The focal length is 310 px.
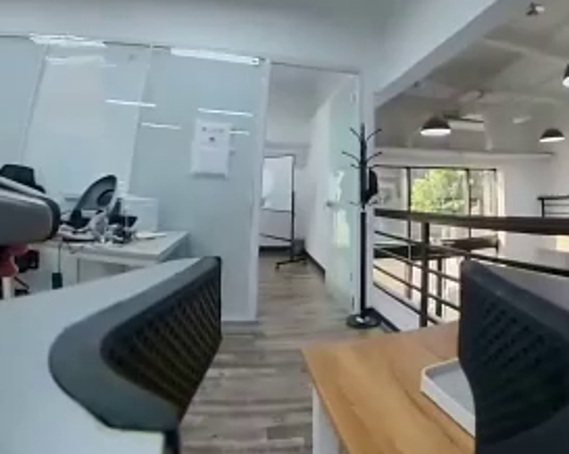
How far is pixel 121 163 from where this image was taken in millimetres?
2585

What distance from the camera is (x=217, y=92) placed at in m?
2.626

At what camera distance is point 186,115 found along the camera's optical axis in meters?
2.619

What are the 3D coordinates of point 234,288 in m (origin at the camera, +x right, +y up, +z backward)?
(-0.427, -0.531, -2.849)

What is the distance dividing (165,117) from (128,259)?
1442 mm

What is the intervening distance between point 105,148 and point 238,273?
1.557 meters

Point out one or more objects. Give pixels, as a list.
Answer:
- tray (447, 394)

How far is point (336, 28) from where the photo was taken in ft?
8.569

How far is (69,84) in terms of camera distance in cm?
247.7

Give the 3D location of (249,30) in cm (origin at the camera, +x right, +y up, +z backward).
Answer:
(-38.9, 178.2, -254.3)

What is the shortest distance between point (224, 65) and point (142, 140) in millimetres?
981

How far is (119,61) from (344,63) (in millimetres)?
2134

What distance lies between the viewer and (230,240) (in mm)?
2796

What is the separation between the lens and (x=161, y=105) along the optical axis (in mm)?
2579

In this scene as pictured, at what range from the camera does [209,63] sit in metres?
2.581
